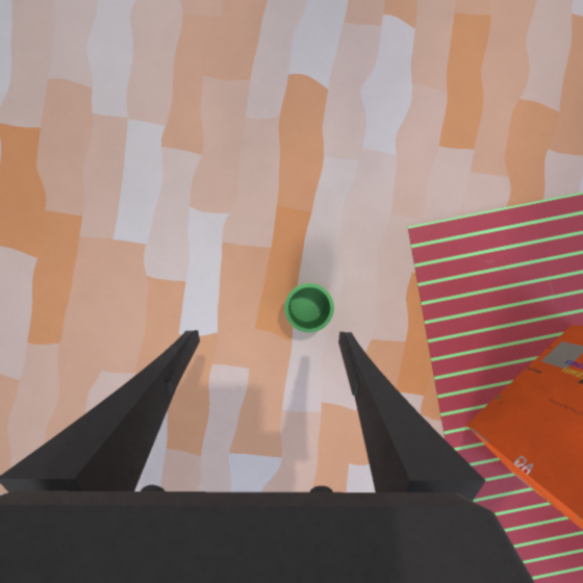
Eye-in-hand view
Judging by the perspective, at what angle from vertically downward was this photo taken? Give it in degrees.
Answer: 3
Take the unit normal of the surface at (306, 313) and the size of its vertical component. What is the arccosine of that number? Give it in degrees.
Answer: 0
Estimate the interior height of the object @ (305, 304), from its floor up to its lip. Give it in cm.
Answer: 2.0
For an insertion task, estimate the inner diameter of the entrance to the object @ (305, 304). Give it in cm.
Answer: 2.9
